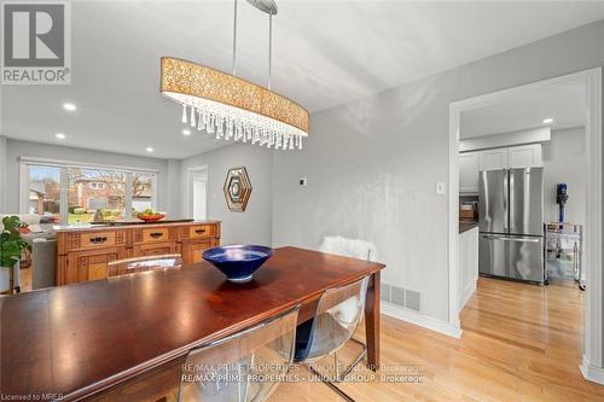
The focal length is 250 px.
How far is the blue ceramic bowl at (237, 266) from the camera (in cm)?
128.9
